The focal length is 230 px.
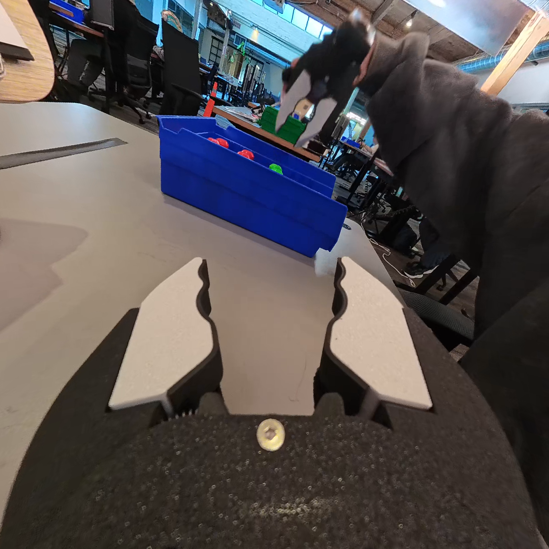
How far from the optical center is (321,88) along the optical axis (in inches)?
14.41

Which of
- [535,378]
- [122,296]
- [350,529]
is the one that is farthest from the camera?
[535,378]

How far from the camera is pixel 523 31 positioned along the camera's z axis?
2697mm

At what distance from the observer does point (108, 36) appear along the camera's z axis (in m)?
2.305

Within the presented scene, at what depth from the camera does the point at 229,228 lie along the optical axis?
1.181 ft

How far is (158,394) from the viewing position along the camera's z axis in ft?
0.197

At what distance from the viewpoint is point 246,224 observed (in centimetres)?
37.0

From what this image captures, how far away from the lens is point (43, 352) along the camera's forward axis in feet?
0.482

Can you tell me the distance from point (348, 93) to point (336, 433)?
1.502 feet

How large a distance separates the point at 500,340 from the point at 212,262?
0.357 metres

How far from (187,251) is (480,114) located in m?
0.468

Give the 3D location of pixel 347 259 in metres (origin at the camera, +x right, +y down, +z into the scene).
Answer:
(0.038, -0.008, 0.121)

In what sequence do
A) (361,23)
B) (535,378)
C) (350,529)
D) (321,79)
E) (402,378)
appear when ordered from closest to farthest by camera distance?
(350,529) → (402,378) → (535,378) → (361,23) → (321,79)

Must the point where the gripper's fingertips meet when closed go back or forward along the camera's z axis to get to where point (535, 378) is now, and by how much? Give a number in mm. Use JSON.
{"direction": "forward", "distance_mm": 103}

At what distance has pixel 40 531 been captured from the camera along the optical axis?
4.0cm

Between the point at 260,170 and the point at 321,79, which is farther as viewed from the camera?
the point at 321,79

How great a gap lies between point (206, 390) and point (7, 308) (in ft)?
0.605

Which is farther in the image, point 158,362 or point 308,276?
point 308,276

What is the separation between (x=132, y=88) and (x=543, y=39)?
209.13 inches

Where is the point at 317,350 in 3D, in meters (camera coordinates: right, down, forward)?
(0.045, 0.079, 0.238)

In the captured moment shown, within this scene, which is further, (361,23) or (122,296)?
(361,23)

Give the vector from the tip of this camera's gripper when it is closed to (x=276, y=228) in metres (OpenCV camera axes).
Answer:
(0.005, -0.062, 0.221)

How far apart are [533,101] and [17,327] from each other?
18.745 ft

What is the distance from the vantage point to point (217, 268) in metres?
0.275

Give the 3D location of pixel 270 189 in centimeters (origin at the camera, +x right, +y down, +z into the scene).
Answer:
(-0.5, -12.0, 32.5)

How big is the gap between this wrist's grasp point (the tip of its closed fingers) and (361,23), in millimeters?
323

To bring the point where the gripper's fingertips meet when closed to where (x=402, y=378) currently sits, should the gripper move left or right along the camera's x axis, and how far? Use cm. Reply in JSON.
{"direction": "right", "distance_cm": 3.7}
